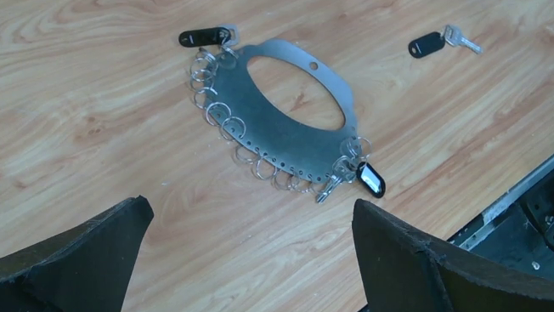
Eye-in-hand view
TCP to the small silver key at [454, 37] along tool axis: 0.297 meters
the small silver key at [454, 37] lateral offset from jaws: 0.236 meters right
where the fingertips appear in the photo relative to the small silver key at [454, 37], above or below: below
